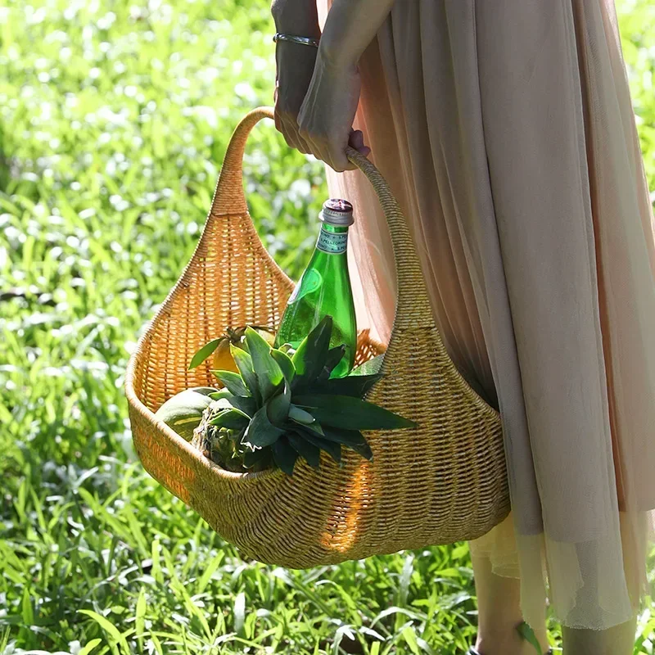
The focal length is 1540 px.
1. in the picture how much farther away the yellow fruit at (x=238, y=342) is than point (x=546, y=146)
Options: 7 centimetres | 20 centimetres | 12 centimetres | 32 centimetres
32 centimetres
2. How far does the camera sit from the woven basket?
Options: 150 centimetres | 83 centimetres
150 centimetres
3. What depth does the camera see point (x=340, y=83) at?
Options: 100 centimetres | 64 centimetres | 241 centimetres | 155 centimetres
155 centimetres
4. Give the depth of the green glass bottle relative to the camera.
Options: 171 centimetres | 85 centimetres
171 centimetres
